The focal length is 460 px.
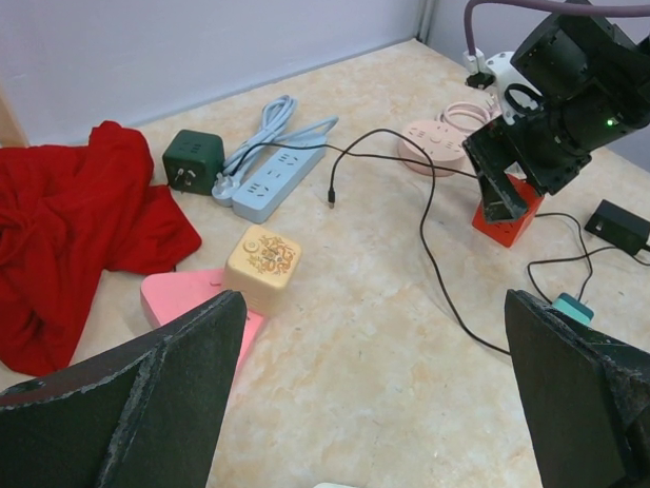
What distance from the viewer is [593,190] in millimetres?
648

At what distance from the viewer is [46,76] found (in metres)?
0.606

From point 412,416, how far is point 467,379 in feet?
0.230

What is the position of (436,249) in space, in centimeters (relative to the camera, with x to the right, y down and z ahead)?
(13.9, 0.7, 55.5)

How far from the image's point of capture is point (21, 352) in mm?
430

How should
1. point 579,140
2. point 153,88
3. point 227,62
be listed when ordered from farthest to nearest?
1. point 227,62
2. point 153,88
3. point 579,140

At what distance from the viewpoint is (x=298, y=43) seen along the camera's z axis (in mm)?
815

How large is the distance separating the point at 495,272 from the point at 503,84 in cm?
22.0

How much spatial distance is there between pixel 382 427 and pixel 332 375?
68 mm

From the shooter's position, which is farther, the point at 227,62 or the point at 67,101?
the point at 227,62

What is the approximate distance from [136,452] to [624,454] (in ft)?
0.286

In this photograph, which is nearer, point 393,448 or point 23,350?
point 393,448

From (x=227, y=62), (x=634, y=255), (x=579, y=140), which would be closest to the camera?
(x=579, y=140)

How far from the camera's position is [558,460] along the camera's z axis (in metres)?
0.102

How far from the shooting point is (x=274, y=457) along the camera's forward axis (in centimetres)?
39.0

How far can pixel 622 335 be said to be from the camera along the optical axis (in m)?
0.480

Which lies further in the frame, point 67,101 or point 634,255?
point 67,101

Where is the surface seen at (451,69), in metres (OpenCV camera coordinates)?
(0.250, -0.345, 0.872)

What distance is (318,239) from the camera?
556mm

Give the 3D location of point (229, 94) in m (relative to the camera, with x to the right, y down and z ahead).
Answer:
(-0.160, -0.254, 0.790)

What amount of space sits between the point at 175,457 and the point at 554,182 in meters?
0.448

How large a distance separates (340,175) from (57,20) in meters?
0.388

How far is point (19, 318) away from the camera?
43.3cm
